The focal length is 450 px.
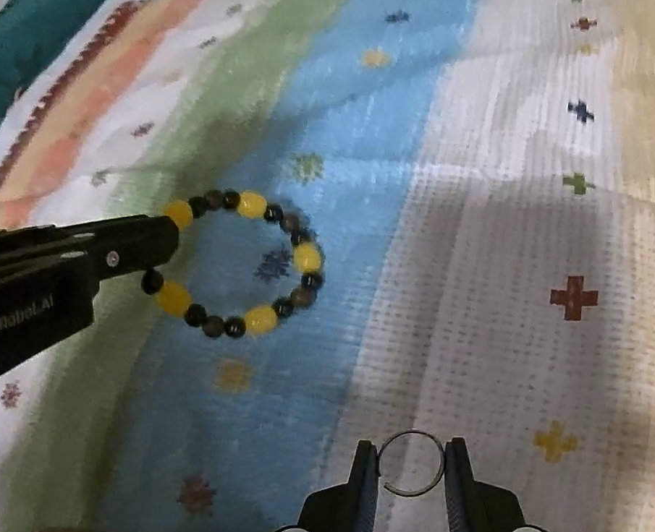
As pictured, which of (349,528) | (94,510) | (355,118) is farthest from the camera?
(355,118)

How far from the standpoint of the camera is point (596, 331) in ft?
0.49

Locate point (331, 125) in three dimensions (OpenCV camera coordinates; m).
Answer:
(0.000, -0.084, 0.257)

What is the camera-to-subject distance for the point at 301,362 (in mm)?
190

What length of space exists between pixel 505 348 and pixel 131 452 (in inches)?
7.27

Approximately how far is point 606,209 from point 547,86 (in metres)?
0.09

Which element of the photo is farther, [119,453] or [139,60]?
[139,60]

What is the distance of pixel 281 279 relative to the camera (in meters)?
0.22

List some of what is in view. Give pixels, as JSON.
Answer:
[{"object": "thin metal ring", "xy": [412, 465]}, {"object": "beaded bracelet", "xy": [246, 265]}]

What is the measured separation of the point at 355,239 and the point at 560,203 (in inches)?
3.80

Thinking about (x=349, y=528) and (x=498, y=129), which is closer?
(x=349, y=528)

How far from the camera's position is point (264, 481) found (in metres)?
0.17

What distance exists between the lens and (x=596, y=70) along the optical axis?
0.708 ft

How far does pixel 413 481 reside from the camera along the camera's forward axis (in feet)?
0.48

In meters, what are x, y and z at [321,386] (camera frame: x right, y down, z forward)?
(-0.003, 0.050, 0.181)

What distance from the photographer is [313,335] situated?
0.19 meters

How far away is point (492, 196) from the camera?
0.20 meters

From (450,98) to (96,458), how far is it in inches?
10.80
